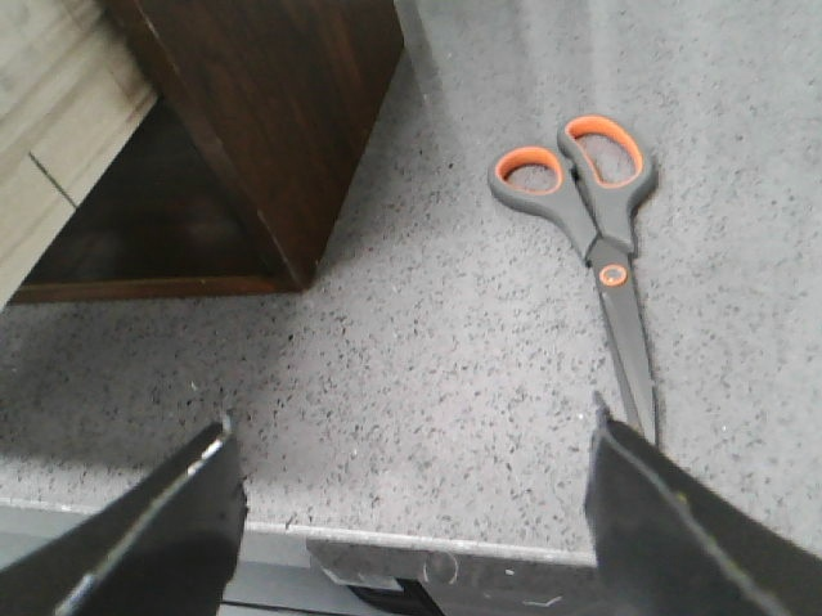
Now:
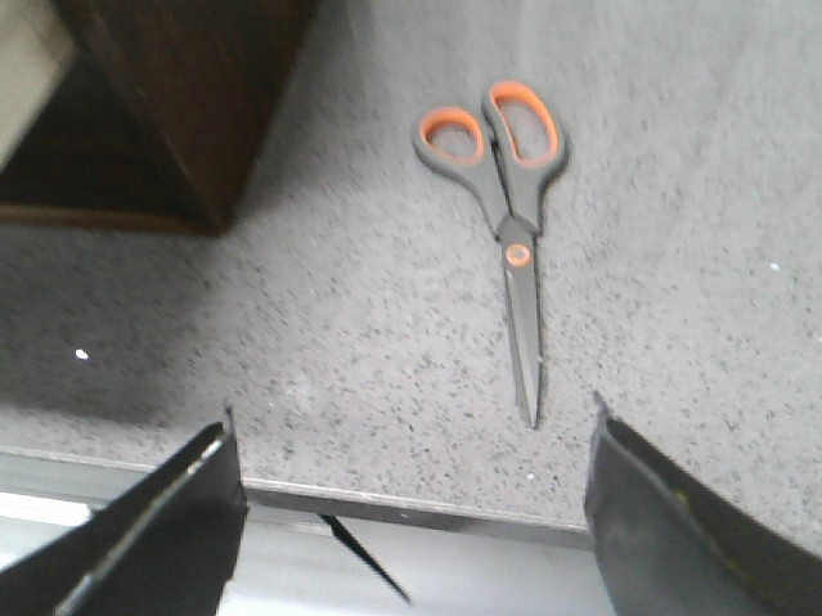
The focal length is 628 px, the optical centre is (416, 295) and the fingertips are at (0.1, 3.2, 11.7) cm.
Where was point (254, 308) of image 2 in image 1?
[336, 355]
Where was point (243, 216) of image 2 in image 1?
[325, 272]
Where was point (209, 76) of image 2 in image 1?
[286, 137]
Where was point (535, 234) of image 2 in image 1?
[630, 255]
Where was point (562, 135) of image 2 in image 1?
[649, 158]
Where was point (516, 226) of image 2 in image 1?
[608, 247]
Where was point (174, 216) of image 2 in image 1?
[259, 275]
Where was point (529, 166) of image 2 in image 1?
[614, 187]
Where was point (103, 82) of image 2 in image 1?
[187, 139]
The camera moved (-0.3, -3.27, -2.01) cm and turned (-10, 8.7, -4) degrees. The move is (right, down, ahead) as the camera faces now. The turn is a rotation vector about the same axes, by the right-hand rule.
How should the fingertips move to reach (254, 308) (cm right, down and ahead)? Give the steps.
Match in image 1: (336, 355)
Lens distortion: small
Corrected for the turn = (336, 355) rotated by (10, -8.7, 4) degrees = (236, 236)
Shift in y = 236 - 308 = -72 px
Pixels from centre = 236 - 295 = -59 px
Depth = (focal length * move down - pixels from centre * move ahead) / shift = (628 * (-3.27) - (-59) * (-2.01)) / (-72) = (-2053.56 - 118.59) / (-72) = -2172.15 / (-72) = 30.2 cm
Right of the camera = (x - centre x) * depth / focal length = (254 - 416) * 30.2 / 628 = -7.8 cm
Down from the camera = (y - centre y) * depth / focal length = (308 - 295) * 30.2 / 628 = 0.6 cm
Offset = (right, down, depth) - fingertips = (-7.8, 0.6, 30.2) - (0.1, 3.2, 11.7) = (-7.9, -2.6, 18.5) cm
Is that point where the fingertips would close? no
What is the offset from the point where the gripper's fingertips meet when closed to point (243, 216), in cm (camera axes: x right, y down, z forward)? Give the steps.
Match in image 1: (325, 272)
Lens distortion: small
Corrected for the turn = (325, 272) rotated by (10, -8.7, 4) degrees = (227, 147)
Shift in y = 147 - 216 = -69 px
Pixels from centre = 147 - 295 = -148 px
Depth = (focal length * move down - pixels from centre * move ahead) / shift = (628 * (-3.27) - (-148) * (-2.01)) / (-69) = (-2053.56 - 297.48) / (-69) = -2351.04 / (-69) = 34.1 cm
Right of the camera = (x - centre x) * depth / focal length = (243 - 416) * 34.1 / 628 = -9.4 cm
Down from the camera = (y - centre y) * depth / focal length = (216 - 295) * 34.1 / 628 = -4.3 cm
Offset = (right, down, depth) - fingertips = (-9.4, -4.3, 34.1) - (0.1, 3.2, 11.7) = (-9.5, -7.5, 22.4) cm
Is that point where the fingertips would close? no
